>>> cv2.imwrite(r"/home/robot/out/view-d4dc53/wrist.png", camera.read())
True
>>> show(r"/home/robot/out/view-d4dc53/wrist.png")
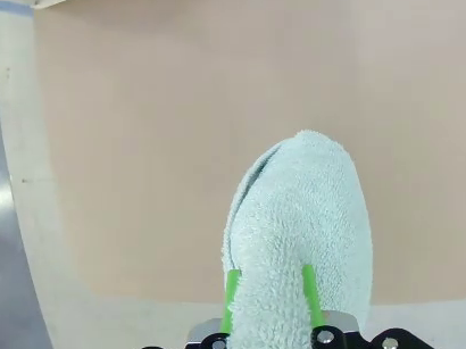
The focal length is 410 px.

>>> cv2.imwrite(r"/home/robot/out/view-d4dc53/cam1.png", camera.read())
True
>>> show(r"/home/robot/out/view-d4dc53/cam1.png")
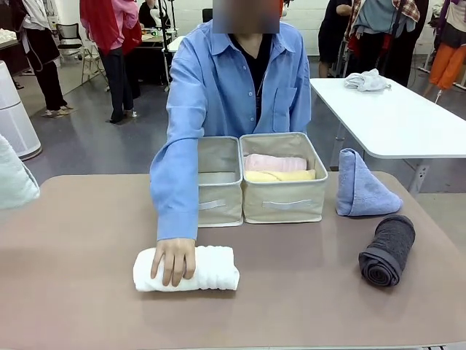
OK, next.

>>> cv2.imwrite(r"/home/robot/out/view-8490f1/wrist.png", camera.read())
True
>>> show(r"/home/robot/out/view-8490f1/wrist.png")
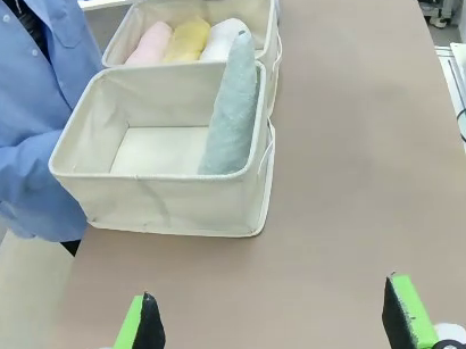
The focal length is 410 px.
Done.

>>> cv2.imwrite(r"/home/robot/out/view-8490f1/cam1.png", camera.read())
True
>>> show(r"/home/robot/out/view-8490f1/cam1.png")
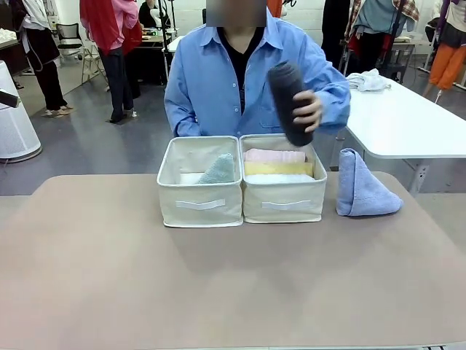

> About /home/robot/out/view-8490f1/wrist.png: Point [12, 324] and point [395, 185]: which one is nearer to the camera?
point [395, 185]
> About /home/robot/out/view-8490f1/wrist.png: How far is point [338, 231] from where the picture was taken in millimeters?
557 mm
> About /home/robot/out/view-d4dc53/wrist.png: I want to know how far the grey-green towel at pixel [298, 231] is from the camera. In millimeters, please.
156 mm
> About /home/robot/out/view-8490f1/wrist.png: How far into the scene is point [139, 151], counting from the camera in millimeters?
694 mm
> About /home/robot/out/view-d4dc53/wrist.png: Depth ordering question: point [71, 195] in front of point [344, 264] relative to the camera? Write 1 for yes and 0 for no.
0
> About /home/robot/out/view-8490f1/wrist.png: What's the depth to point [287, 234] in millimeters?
566 mm
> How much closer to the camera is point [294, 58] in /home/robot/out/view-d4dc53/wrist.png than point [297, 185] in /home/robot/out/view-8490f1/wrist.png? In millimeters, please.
163 mm
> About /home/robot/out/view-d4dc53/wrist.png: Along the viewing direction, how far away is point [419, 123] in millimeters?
428 mm
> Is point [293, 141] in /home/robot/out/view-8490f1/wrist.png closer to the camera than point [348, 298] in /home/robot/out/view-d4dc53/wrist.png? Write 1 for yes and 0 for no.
0
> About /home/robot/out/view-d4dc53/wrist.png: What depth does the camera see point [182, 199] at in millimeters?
525 mm
